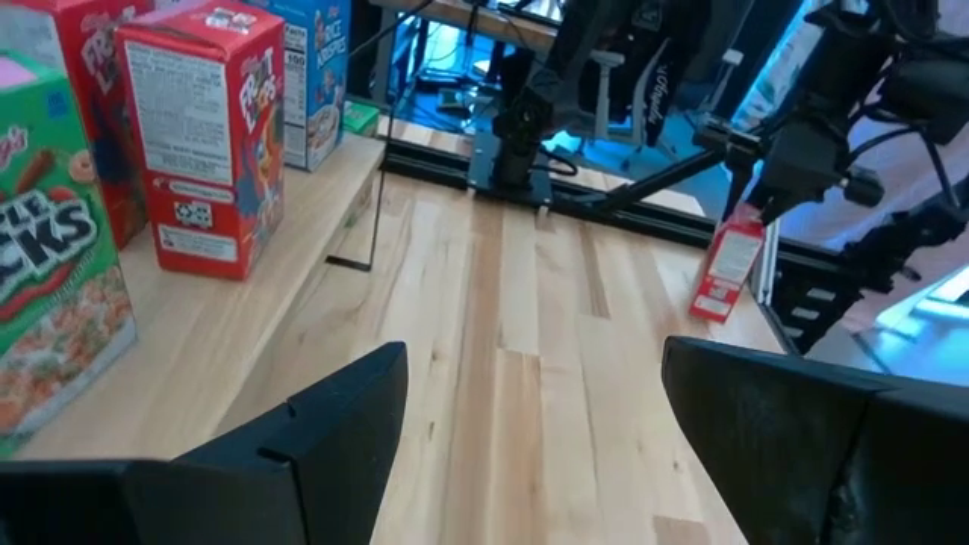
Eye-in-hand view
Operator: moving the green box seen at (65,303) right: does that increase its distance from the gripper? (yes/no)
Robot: No
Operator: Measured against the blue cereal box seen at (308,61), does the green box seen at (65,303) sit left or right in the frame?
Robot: Left
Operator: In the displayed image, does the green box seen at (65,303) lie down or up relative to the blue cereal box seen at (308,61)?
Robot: Down
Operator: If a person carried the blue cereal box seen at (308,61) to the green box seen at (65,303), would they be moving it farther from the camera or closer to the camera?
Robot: Closer
